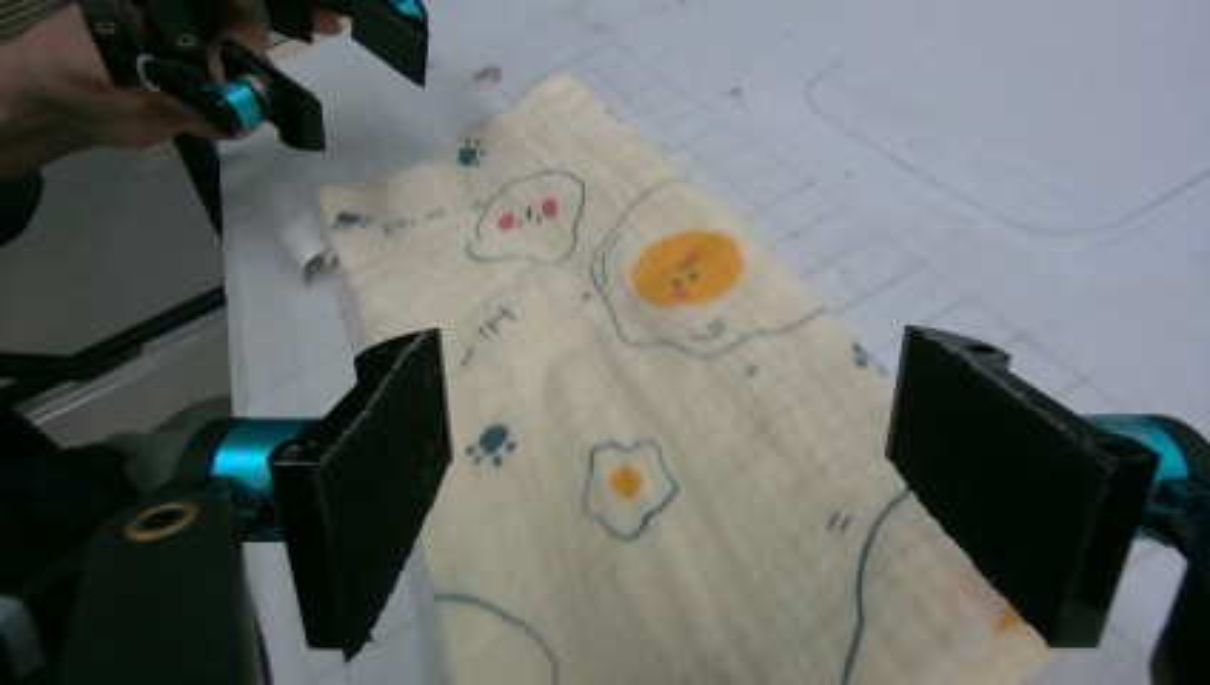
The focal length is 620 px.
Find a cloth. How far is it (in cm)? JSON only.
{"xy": [683, 535], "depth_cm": 16.8}
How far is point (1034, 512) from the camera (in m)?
0.072
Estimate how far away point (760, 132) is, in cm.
27.3
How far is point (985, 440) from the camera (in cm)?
8.1
